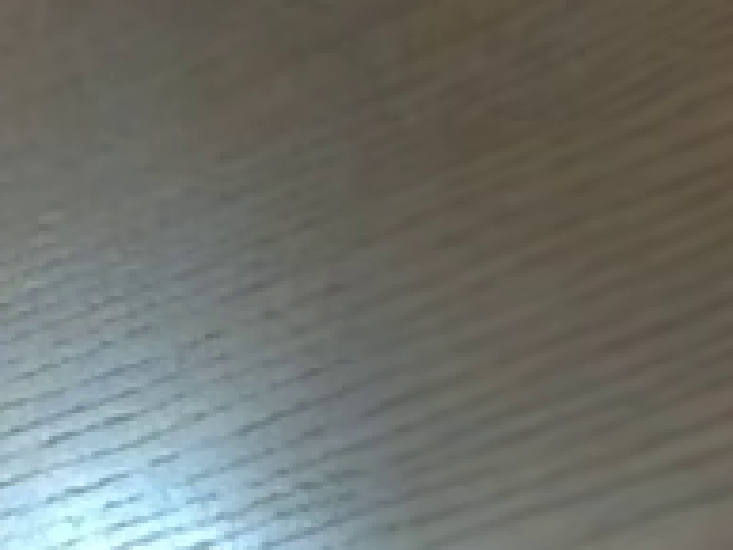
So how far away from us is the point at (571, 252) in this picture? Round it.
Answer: About 25 cm
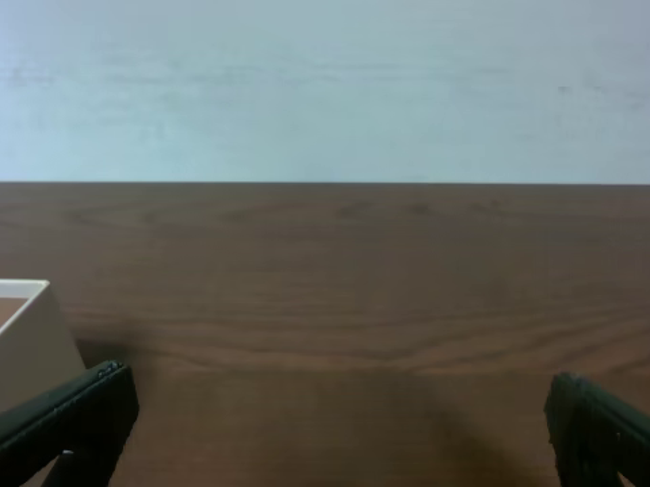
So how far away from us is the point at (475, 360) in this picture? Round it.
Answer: About 33 cm
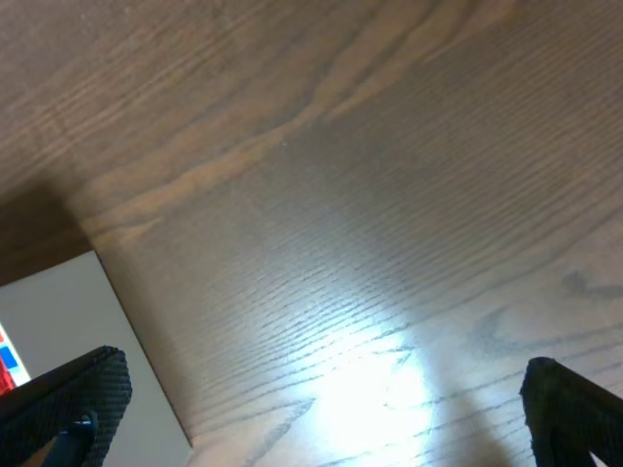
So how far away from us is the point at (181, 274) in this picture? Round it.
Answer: About 33 cm
